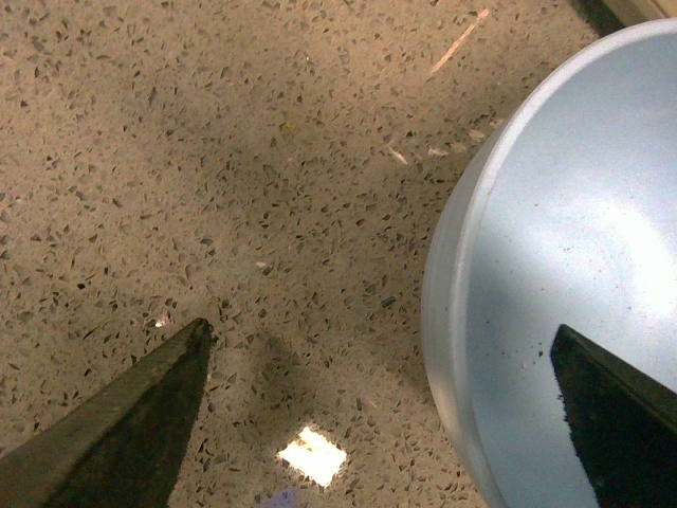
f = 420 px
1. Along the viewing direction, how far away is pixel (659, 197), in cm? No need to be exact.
~13 centimetres
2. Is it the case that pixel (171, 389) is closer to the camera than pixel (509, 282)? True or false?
true
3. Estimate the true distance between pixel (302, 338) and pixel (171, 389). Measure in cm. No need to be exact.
~5 centimetres
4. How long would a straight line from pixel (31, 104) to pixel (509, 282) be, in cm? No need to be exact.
~14 centimetres
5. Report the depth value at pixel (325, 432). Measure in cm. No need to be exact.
~12 centimetres
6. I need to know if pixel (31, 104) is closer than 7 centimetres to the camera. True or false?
false
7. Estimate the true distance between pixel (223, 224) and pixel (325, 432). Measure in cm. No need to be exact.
~7 centimetres
